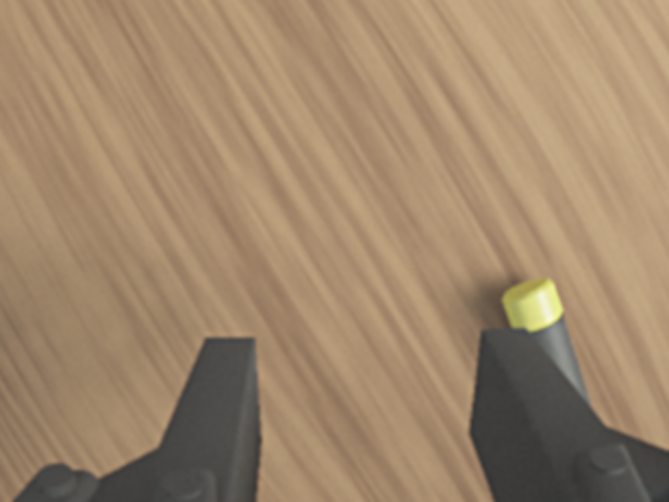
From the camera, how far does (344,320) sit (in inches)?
7.50

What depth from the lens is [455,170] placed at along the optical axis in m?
0.181

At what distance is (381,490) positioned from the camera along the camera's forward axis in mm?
197

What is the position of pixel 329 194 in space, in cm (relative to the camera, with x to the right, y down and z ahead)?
(-0.2, -1.7, 18.6)

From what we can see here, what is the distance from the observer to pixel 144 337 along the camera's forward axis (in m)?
0.198

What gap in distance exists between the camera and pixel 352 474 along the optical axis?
0.197 m

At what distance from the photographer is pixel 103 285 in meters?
0.197

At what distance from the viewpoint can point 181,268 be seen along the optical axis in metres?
0.193

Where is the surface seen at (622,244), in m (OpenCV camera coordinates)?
(0.089, -0.001, 0.179)

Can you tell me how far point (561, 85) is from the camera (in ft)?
0.574

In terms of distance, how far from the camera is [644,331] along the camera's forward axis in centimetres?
18.2
